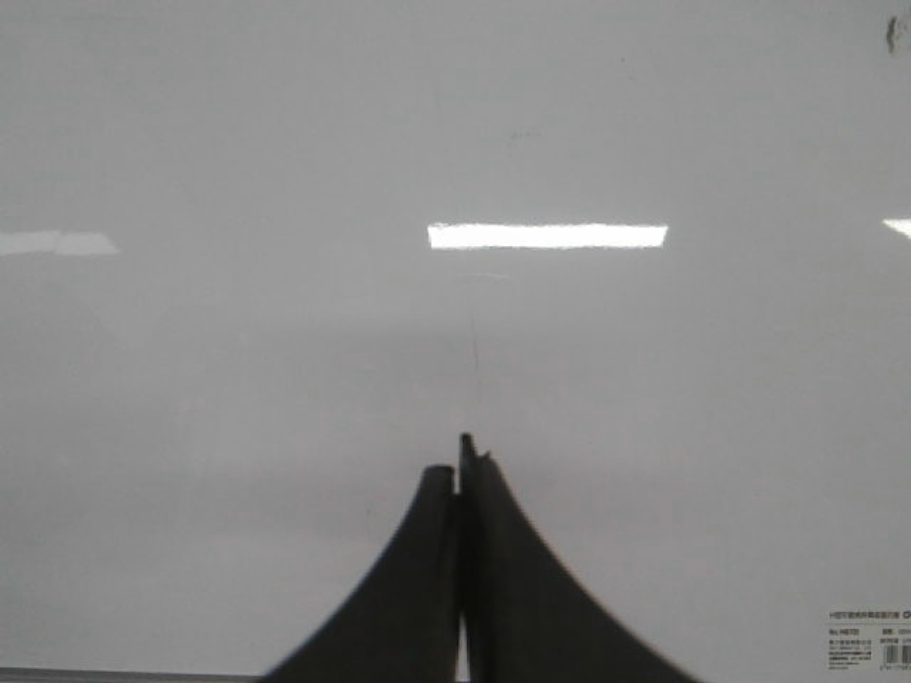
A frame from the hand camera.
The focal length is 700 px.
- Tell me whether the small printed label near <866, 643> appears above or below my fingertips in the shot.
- Below
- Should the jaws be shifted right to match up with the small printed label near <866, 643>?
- Yes
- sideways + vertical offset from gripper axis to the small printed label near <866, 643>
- Right: 18.0 centimeters / down: 17.1 centimeters
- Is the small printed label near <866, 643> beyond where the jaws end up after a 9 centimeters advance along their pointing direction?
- Yes
